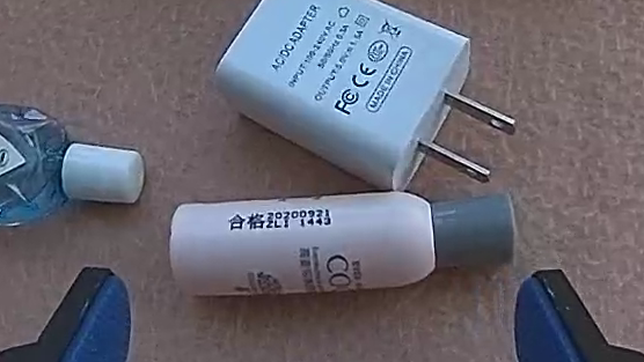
1. To back away from the eye-drop bottle at x=5, y=177, should the gripper move toward the right or left side of the image?
1) left 2) right
2
2. Turn the picture a full 360 degrees. Is the eye-drop bottle at x=5, y=177 now to the left or right of the white tube at x=306, y=246?
1) right 2) left
2
3. Using screen coordinates where y increases downward, is the dy needed to move a cursor from the white tube at x=306, y=246 to the eye-drop bottle at x=5, y=177 negative or positive?
1) positive 2) negative
2
